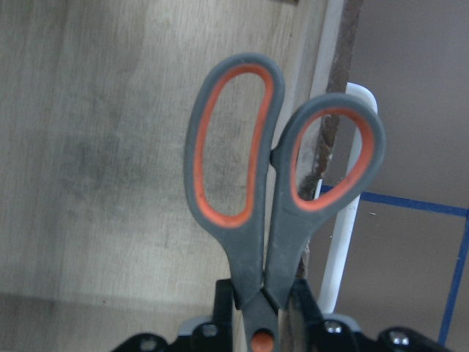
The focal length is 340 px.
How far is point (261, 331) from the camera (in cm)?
14.7
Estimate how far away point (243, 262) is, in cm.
14.2
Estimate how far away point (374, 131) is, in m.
0.14
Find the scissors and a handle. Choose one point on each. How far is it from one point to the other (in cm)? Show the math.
Scissors: pixel (261, 287), depth: about 14.5 cm
Handle: pixel (239, 231), depth: about 13.9 cm
Difference in the image plane: about 2.7 cm
Depth difference = 14.5 - 13.9 = 0.6 cm
Straight-line distance = sqrt(difference in the image plane^2 + depth difference^2) = sqrt(2.7^2 + 0.6^2) = 2.8 cm
